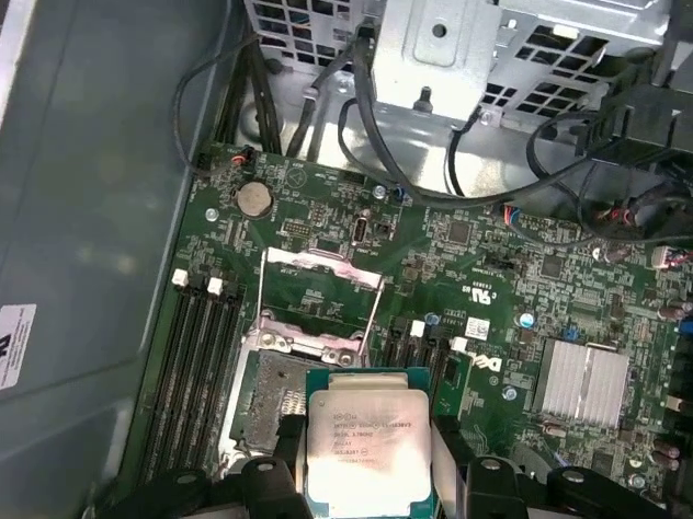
Input: How far into the scene is the point at column 294, row 188, counting from the camera in millimetres? Answer in a sentence.
Output: From the look of it, the point at column 294, row 188 is 261 mm from the camera.
Input: Give me the depth of the point at column 133, row 434. (Unit: millimetres) Answer in a sentence.
Output: The range from the camera to the point at column 133, row 434 is 250 mm.
Input: Please identify which of the point at column 59, row 339 and the cpu cover at column 340, row 267 is nearest the camera. Answer in a sentence.
Output: Weighing the point at column 59, row 339 against the cpu cover at column 340, row 267 for camera distance, the nearer is the point at column 59, row 339.
